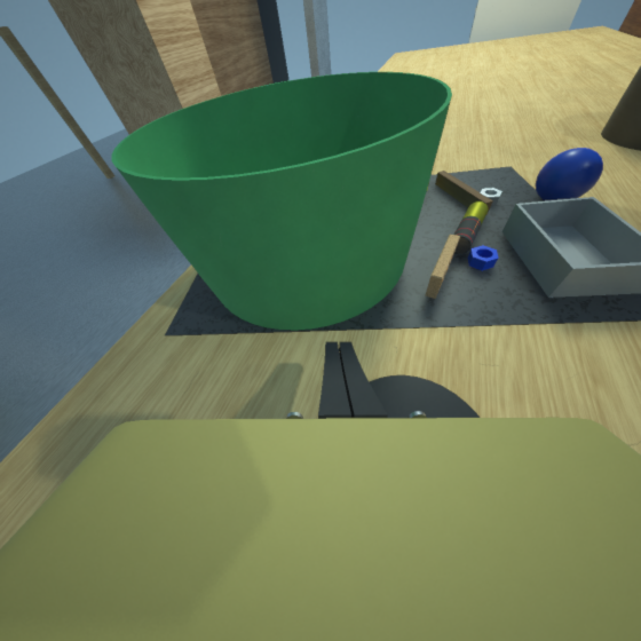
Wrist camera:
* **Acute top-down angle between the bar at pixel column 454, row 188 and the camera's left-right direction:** 75 deg
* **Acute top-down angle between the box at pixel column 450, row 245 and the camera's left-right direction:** 60 deg
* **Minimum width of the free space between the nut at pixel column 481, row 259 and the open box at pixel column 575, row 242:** 2.3 cm
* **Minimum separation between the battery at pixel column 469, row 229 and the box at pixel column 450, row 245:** 0.6 cm
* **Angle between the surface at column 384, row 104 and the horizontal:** 87 deg
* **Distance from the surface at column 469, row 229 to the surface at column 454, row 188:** 9.7 cm
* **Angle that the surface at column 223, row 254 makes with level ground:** 86 deg
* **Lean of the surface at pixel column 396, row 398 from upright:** 90 deg
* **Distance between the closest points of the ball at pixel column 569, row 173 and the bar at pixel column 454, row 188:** 4.8 cm
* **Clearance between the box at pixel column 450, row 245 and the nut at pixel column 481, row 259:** 1.2 cm
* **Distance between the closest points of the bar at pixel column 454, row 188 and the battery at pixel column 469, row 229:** 0.5 cm
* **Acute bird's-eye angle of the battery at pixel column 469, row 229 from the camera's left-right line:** 56 deg
